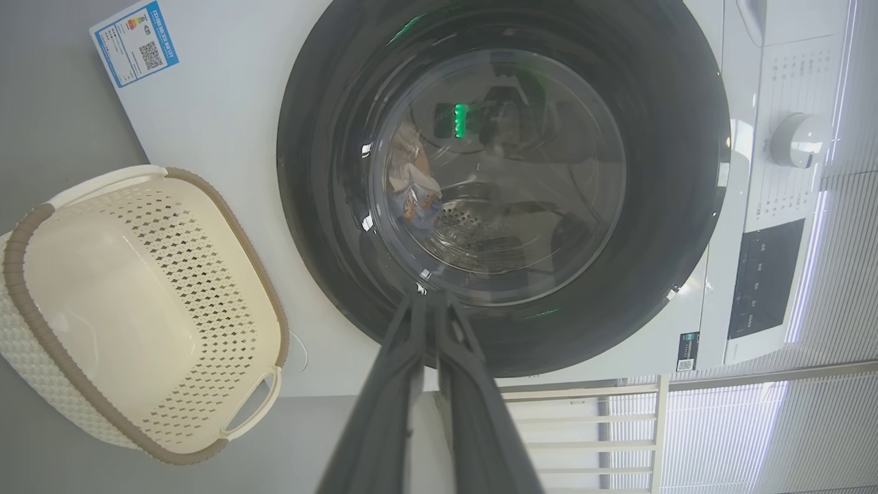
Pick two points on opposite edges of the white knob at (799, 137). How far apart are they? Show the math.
Actual size: about 6.5 cm
Edge pixels: (795, 167), (803, 112)
Size in the image = sqrt((803 - 795)^2 + (167 - 112)^2) = 56 px
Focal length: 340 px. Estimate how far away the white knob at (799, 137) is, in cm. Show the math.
Depth = focal length * actual size / size in the image = 340 * 6.5 / 56 = 39.5 cm
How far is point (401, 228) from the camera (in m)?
0.497
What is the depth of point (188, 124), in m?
0.443
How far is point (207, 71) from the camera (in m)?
0.418
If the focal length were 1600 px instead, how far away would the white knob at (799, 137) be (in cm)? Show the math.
Depth = focal length * actual size / size in the image = 1600 * 6.5 / 56 = 185.7 cm
